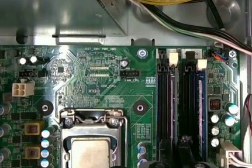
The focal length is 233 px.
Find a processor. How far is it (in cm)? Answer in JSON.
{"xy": [92, 158], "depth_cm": 17.7}
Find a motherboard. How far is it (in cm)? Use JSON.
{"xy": [96, 85], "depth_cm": 18.5}
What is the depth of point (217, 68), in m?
0.189
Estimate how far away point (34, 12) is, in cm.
11.3
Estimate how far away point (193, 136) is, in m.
0.168
